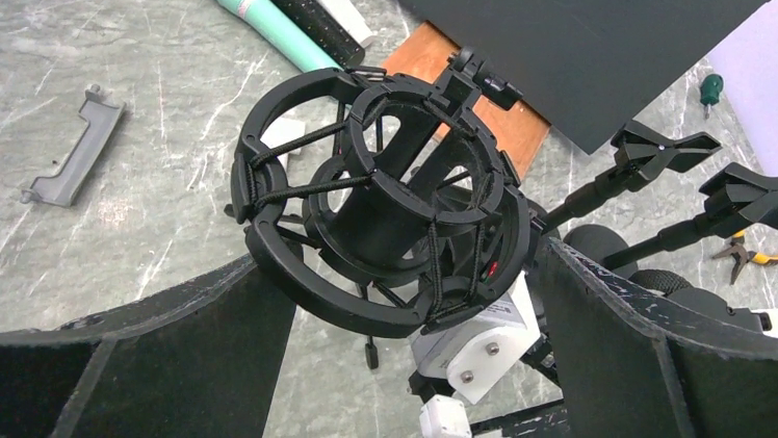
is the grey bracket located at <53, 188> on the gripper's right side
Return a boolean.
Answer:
false
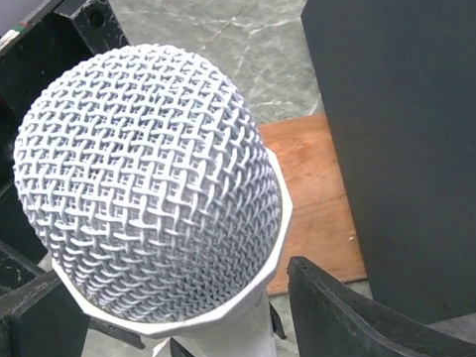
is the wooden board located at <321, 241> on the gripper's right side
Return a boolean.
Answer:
true
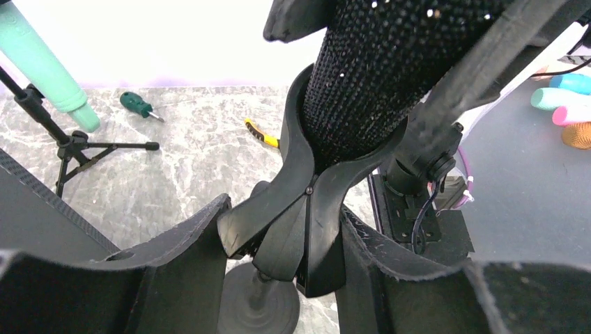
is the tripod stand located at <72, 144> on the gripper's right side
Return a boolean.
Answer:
false
